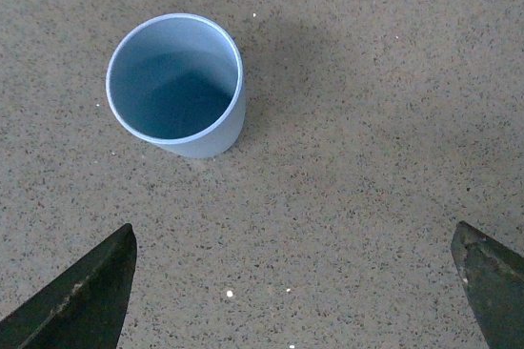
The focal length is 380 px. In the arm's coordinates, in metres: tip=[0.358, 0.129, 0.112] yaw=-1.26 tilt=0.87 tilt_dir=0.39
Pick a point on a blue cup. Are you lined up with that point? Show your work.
Blue cup: at (173, 81)
Spot straight below the gripper: (283, 272)
Error right in the image ≈ -0.079 m
Error up in the image ≈ 0.128 m
Image right, in the arm's axes = (cos(yaw), sin(yaw)) = (cos(-1.26), sin(-1.26)) = (0.306, -0.952)
Image up, in the arm's axes = (-sin(yaw), cos(yaw)) = (0.952, 0.306)
Move = error right × image right + error up × image up = -0.079 × (0.306, -0.952) + 0.128 × (0.952, 0.306) = (0.098, 0.114) m
New position = tip + move = (0.358, 0.129) + (0.098, 0.114) = (0.456, 0.243) m
Length of the move = √(0.098² + 0.114²) = 0.150 m
Lined up (within 0.02 m)? 0.150 ≥ 0.02, so no
